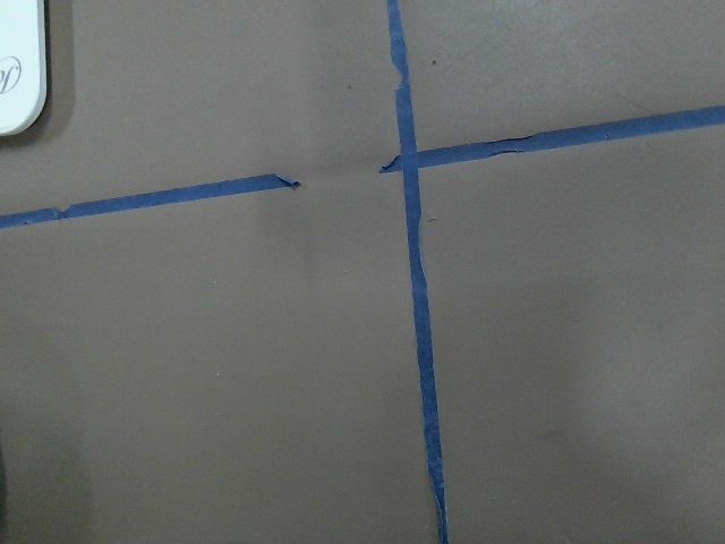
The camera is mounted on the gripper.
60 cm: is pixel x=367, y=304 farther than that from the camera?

no

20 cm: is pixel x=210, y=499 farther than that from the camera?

yes

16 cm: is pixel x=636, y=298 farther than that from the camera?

yes

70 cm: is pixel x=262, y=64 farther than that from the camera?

no

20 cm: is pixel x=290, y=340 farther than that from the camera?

yes

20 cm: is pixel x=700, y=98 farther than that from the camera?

yes

